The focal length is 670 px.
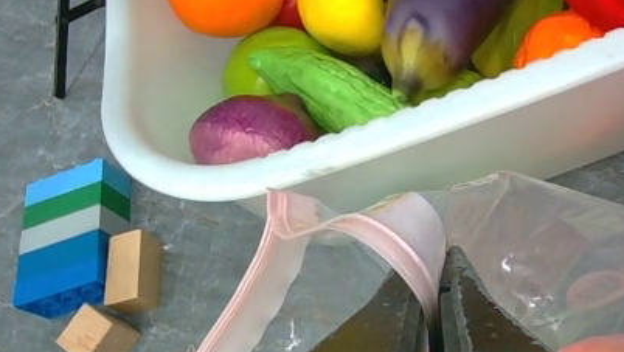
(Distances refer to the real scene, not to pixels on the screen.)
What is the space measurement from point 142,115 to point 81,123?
0.246m

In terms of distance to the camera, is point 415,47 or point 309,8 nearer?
point 415,47

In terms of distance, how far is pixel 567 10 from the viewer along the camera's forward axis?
362 millimetres

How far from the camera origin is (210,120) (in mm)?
354

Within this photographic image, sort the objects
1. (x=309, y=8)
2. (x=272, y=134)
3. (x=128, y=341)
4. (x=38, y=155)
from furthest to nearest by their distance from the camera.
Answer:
(x=38, y=155)
(x=128, y=341)
(x=309, y=8)
(x=272, y=134)

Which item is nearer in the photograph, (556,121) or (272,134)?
(556,121)

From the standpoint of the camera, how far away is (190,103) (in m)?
0.426

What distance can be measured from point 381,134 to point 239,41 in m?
0.224

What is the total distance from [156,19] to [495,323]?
0.369 metres

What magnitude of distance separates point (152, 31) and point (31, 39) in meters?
0.304

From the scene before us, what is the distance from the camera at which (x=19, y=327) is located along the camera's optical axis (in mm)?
516

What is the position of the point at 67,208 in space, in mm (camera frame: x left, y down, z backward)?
(166, 23, -506)

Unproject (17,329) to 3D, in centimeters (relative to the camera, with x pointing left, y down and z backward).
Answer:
(20.2, 10.9, -51.6)

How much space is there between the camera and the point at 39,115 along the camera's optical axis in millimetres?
618

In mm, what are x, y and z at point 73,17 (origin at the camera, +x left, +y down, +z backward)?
(201, -137, -629)

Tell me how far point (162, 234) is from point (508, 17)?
284 millimetres

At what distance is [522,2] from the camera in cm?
37.4

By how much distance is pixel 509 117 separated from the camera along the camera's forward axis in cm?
29.0

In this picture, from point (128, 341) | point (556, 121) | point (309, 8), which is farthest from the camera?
point (128, 341)

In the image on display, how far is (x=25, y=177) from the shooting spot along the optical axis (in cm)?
58.7

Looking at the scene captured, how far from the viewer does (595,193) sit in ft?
1.248

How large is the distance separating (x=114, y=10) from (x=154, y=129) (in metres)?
0.084
